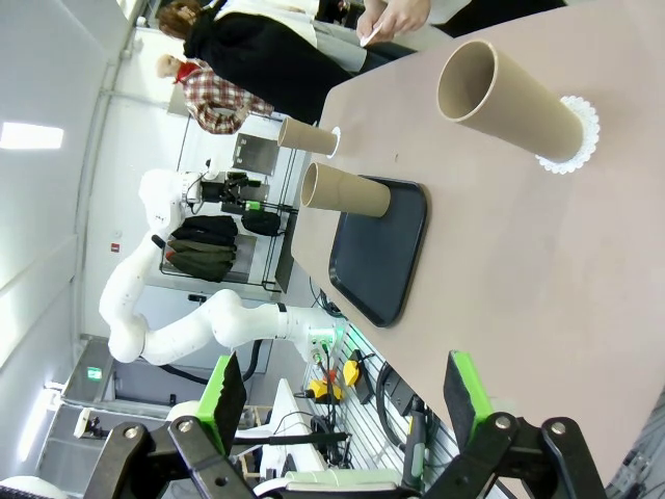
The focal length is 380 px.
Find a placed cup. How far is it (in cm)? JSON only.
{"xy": [336, 189], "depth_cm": 66.1}
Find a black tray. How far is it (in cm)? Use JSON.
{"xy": [375, 250], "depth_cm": 74.4}
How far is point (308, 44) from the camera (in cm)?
175.2
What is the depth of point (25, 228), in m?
2.354
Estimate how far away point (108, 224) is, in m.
3.941
